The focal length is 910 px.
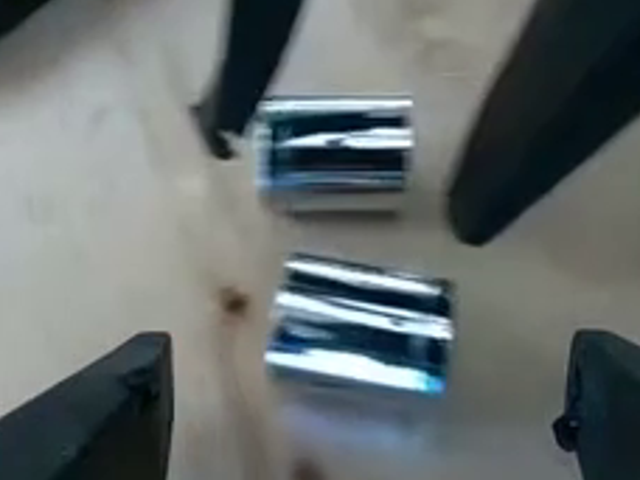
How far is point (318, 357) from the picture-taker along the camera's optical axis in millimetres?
113

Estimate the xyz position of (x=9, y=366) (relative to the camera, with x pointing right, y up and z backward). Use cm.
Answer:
(-4.1, -1.7, -11.9)

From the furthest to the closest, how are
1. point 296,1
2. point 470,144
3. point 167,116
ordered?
point 167,116
point 470,144
point 296,1

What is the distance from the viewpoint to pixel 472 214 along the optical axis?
4.52 inches

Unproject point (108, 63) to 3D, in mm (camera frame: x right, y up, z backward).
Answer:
(-36, 30, -154)

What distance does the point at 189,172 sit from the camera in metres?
0.140

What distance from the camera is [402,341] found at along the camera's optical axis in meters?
0.112

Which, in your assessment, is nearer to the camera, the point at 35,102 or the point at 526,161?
the point at 526,161

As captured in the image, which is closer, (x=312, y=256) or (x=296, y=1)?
(x=296, y=1)

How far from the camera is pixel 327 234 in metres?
0.133

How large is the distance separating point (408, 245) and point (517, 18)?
0.056 meters

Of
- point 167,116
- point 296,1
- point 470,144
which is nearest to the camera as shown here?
point 296,1

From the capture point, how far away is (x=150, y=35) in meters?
0.159

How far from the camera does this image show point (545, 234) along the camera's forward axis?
0.133 m

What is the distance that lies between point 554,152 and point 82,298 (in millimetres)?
66

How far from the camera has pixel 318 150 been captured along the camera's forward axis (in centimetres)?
12.6

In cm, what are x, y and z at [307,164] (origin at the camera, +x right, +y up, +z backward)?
(-0.2, 1.1, -12.6)

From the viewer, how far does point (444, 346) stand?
11.1 cm

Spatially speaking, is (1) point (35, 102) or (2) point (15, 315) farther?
(1) point (35, 102)

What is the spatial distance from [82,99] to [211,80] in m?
0.022

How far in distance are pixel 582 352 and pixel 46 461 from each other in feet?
0.201
